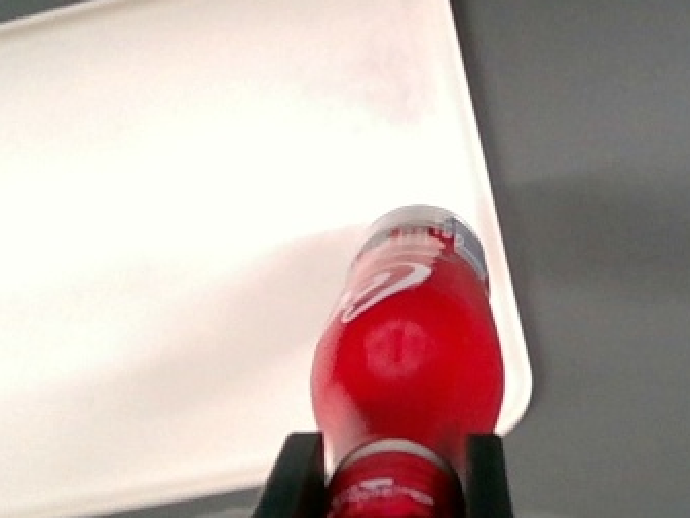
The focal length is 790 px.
[request] For this image, is the surface at (136, 282) less than 7.1 inches away from the camera? Format: JSON
[reply] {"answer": false}
[request] What's the straight distance from the surface at (678, 109) over to the tray at (77, 270) in inches? A rough figure will do. Format: JSON
[reply] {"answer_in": 13}
[request] From the viewpoint of this shot, is the coke bottle at (407, 352) under 10 inches away? Format: JSON
[reply] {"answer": true}
[request] How far would I have to move to get from the surface at (477, 321) to the surface at (401, 268) in a straight line in inches? A rough figure will do. Format: JSON
[reply] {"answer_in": 1}
[request] I'm checking: the surface at (436, 33) further than 30 inches from the camera? Format: JSON
[reply] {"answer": false}
